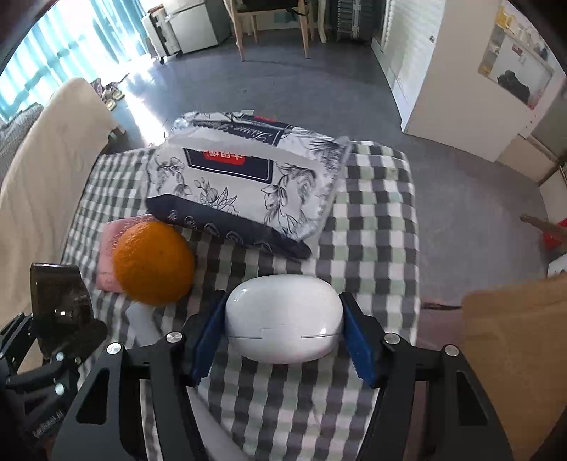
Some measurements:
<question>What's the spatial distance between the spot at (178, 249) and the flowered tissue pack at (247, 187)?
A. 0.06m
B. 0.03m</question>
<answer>A. 0.06m</answer>
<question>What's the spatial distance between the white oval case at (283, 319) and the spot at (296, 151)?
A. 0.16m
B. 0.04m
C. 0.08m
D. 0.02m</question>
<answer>C. 0.08m</answer>
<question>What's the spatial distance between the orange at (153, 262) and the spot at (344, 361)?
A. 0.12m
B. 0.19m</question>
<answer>A. 0.12m</answer>
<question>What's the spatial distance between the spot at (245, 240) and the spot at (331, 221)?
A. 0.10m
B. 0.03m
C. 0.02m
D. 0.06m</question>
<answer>D. 0.06m</answer>
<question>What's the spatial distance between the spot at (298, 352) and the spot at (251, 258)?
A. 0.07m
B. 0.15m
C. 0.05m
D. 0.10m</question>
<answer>A. 0.07m</answer>
